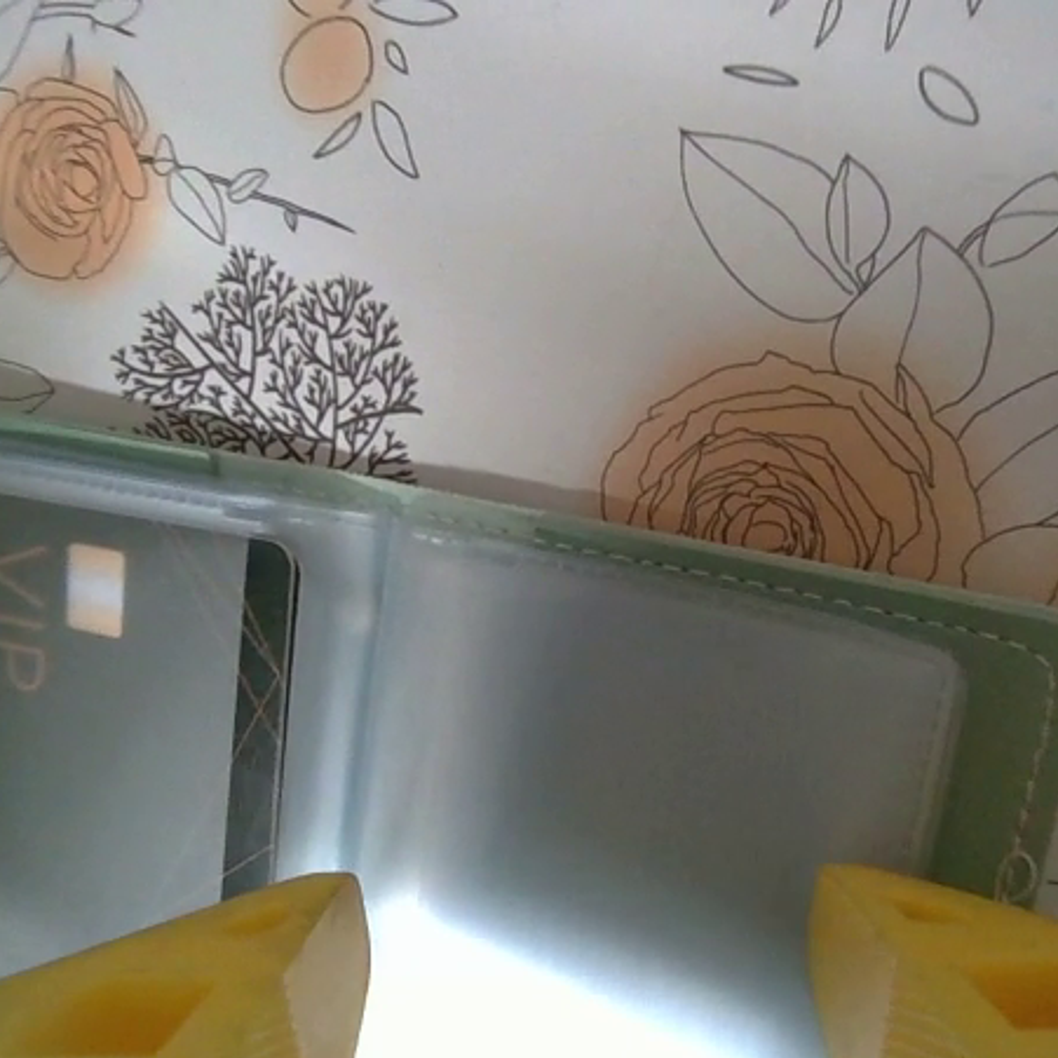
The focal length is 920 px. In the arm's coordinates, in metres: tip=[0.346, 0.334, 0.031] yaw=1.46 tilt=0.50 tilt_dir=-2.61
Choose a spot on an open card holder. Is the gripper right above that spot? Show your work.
Open card holder: pixel (524, 704)
Spot straight below the gripper: (616, 872)
Error right in the picture ~ -0.010 m
Error up in the picture ~ 0.019 m
Picture right, in the arm's axes = (cos(yaw), sin(yaw)) = (cos(1.46), sin(1.46)) = (0.111, 0.994)
Picture up, in the arm's axes = (-sin(yaw), cos(yaw)) = (-0.994, 0.111)
Move = error right * picture right + error up * picture up = -0.010 * (0.111, 0.994) + 0.019 * (-0.994, 0.111) = (-0.020, -0.008) m
Goal = tip + move = (0.346, 0.334) + (-0.020, -0.008) = (0.326, 0.326) m
Distance to move = sqrt((-0.020)**2 + (-0.008)**2) = 0.022 m
Lined up (within 0.02 m)? 0.022 >= 0.02, so no
